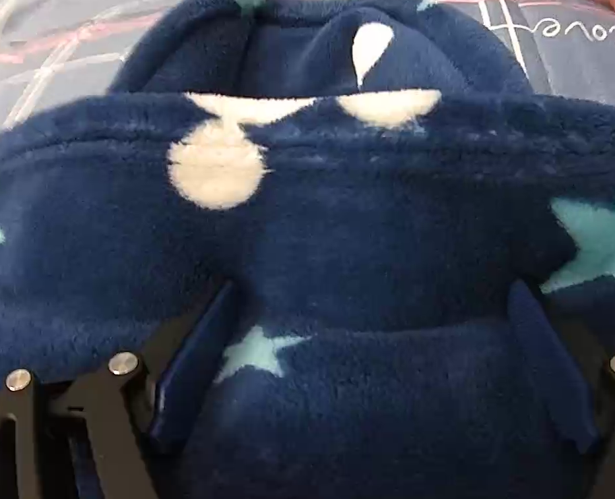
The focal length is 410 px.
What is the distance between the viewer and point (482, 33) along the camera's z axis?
12.7 cm

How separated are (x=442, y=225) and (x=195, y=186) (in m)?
0.067

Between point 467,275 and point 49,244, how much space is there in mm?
124

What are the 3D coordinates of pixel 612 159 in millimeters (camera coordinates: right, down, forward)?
(80, -21, 83)

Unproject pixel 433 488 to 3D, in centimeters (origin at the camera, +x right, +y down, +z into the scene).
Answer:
(2.5, 5.4, 7.6)

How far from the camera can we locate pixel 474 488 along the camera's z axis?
73 millimetres

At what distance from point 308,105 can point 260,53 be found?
81mm

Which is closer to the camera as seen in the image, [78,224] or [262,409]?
[262,409]

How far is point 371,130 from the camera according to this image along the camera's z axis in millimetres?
98

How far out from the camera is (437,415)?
0.085 meters

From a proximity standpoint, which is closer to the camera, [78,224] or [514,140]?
[514,140]

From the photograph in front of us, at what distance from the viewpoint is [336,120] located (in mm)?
101

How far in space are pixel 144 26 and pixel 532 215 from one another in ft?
0.967

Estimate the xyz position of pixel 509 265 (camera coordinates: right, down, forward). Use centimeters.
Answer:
(5.3, 0.6, 9.8)

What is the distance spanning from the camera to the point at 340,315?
10.4 cm

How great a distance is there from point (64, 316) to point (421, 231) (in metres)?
0.107

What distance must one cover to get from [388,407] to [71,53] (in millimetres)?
325

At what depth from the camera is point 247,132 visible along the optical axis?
0.350 feet

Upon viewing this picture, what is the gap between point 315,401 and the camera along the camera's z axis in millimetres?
91

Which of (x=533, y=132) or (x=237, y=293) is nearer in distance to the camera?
(x=533, y=132)

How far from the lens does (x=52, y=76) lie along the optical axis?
9.52 inches
